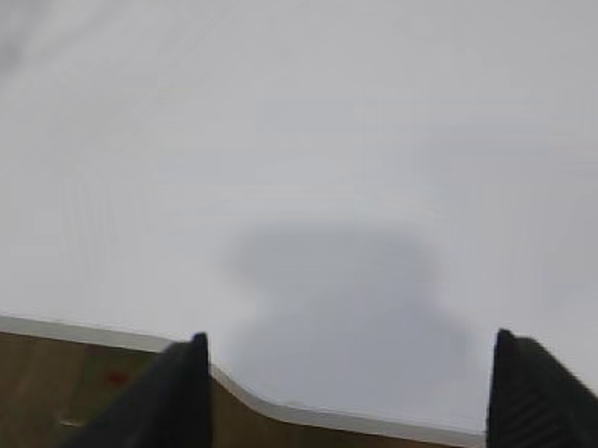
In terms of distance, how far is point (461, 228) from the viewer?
38.9 centimetres

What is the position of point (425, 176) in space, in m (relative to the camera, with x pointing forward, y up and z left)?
(0.409, 0.026, -0.070)

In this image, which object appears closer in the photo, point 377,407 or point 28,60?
point 377,407

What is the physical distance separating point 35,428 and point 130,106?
3.002ft

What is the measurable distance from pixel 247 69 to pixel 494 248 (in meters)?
0.182

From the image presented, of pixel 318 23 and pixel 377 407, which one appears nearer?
pixel 377 407

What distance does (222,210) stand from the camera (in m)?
0.393

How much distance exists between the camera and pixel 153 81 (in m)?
0.444

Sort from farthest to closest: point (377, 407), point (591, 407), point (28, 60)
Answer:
1. point (28, 60)
2. point (377, 407)
3. point (591, 407)

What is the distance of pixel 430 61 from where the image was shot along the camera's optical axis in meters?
0.460

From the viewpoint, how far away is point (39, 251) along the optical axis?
37.7 cm

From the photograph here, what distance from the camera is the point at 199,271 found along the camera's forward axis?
0.372 metres

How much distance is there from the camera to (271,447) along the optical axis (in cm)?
119.2

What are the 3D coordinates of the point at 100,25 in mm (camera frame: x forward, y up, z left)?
(469, 121, 120)

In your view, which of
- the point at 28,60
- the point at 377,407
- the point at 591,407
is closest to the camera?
the point at 591,407

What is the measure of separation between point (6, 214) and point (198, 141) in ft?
0.339

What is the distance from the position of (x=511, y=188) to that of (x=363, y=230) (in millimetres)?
88

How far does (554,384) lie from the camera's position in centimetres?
9.7

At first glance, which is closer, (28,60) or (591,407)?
(591,407)

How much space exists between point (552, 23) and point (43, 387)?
3.376ft

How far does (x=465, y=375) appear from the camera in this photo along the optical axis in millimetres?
342

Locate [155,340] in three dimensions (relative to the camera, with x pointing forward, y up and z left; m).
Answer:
(0.355, -0.054, 0.066)

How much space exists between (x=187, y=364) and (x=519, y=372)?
46 millimetres
